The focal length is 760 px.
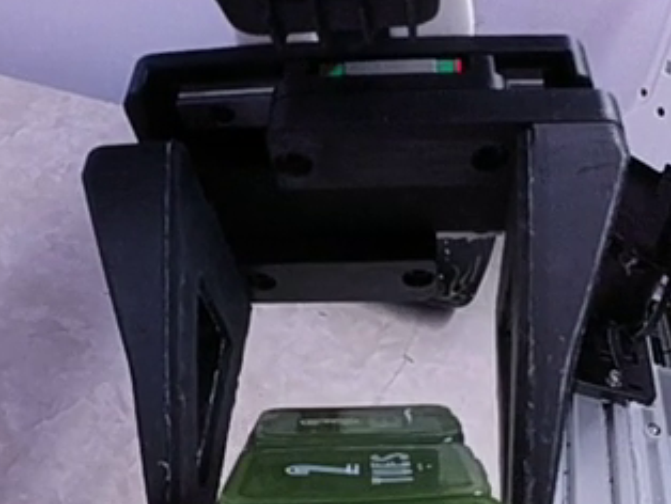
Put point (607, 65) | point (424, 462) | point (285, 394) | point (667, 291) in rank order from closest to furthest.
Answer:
point (424, 462) < point (285, 394) < point (667, 291) < point (607, 65)

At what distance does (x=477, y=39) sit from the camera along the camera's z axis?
15.2 centimetres

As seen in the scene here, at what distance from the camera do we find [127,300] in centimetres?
13.7

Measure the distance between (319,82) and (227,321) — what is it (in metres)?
0.055

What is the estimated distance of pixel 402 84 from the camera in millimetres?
146

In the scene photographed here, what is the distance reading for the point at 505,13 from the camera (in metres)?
0.682

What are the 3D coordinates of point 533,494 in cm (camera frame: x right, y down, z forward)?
(3.3, 4.1, 11.9)

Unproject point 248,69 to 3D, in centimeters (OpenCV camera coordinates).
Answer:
(-1.8, -3.9, 15.7)

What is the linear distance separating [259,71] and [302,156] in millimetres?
23

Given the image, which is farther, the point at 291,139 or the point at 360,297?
the point at 360,297

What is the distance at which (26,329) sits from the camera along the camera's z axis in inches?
17.42

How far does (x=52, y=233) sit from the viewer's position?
0.530 metres

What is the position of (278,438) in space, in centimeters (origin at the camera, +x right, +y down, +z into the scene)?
(-0.9, 3.1, 12.2)

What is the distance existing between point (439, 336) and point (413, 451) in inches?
16.24

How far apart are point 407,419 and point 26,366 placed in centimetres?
35.2

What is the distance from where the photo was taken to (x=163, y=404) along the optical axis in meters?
0.130

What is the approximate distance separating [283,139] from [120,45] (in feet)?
2.308

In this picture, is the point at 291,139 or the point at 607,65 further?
the point at 607,65

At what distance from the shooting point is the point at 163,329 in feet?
0.438

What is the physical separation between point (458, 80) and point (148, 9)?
68.2 cm

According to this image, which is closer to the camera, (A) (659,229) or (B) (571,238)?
(B) (571,238)

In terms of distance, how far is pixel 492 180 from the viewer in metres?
0.149

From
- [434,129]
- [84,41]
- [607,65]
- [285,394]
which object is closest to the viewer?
[434,129]
